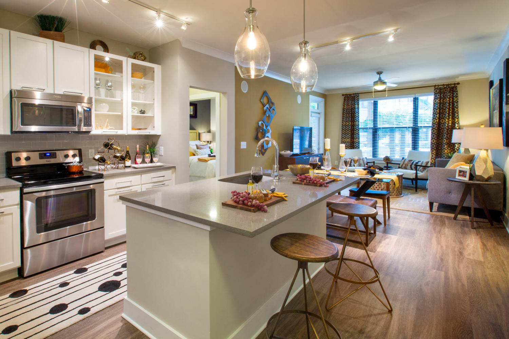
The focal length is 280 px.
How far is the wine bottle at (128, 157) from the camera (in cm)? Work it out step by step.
Endpoints: (128, 146), (128, 167)
Actual size: about 27.7 cm
Apparent size = 167 - 146 = 21 px
Depth = focal length * actual size / apparent size = 280 * 27.7 / 21 = 369.3 cm
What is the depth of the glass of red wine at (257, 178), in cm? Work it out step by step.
Endpoints: (257, 166), (256, 190)
Actual size: about 15.9 cm
Apparent size = sqrt((257 - 256)^2 + (190 - 166)^2) = 24 px
Depth = focal length * actual size / apparent size = 280 * 15.9 / 24 = 185.5 cm
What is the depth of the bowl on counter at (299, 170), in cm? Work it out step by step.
Endpoints: (288, 168), (311, 168)
Actual size: about 21.8 cm
Apparent size = 311 - 288 = 23 px
Depth = focal length * actual size / apparent size = 280 * 21.8 / 23 = 265.4 cm
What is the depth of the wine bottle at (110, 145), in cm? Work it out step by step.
Endpoints: (103, 144), (120, 147)
Actual size: about 22.9 cm
Apparent size = sqrt((120 - 103)^2 + (147 - 144)^2) = 17 px
Depth = focal length * actual size / apparent size = 280 * 22.9 / 17 = 377.2 cm
